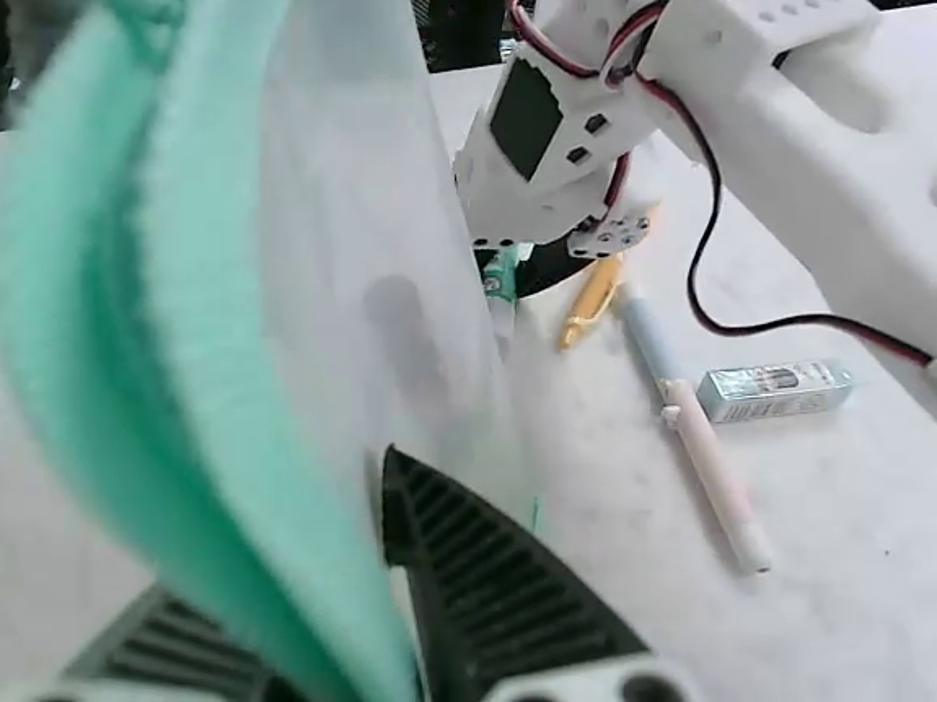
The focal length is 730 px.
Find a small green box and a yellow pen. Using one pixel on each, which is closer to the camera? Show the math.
Small green box: pixel (774, 391), depth ≈ 29.6 cm
Yellow pen: pixel (590, 297), depth ≈ 34.0 cm
Comparison: 29.6 < 34.0
Closer to the camera: small green box
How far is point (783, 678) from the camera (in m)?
0.230
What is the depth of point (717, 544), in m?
0.262
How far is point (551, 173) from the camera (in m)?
0.236
